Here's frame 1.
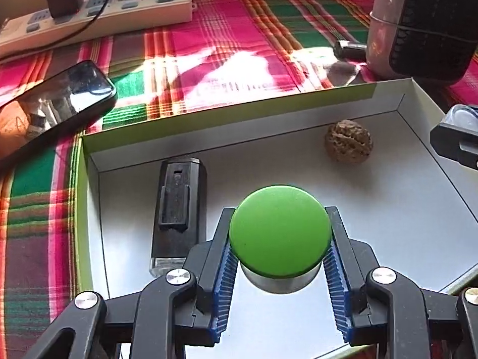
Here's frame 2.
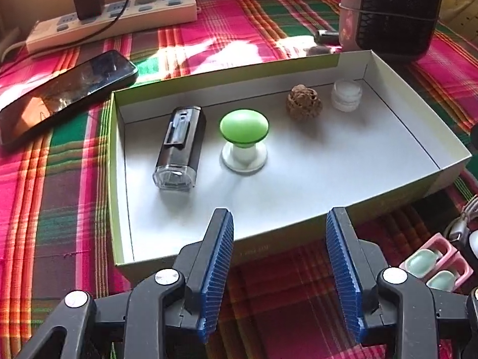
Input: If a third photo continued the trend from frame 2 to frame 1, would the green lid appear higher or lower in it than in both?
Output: lower
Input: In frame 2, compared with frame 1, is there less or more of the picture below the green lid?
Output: more
